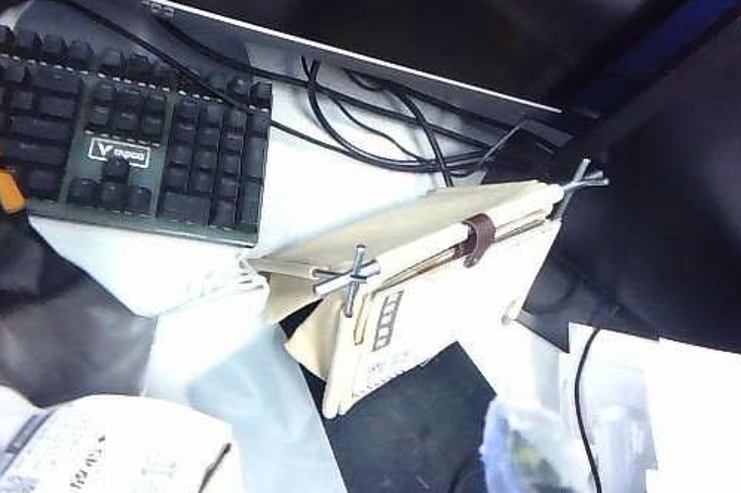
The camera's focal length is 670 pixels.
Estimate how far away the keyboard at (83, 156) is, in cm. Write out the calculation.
True span ≈ 13.4 cm
Endpoints: (71, 219), (104, 50)
Span in the image = √((104 - 71)² + (219 - 50)²) = 172 px
Distance from the camera = focal length · true span / span in the image = 670 · 13.4 / 172 = 52.2 cm
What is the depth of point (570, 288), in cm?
61.2
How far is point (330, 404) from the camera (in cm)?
47.5
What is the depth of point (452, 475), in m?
0.509
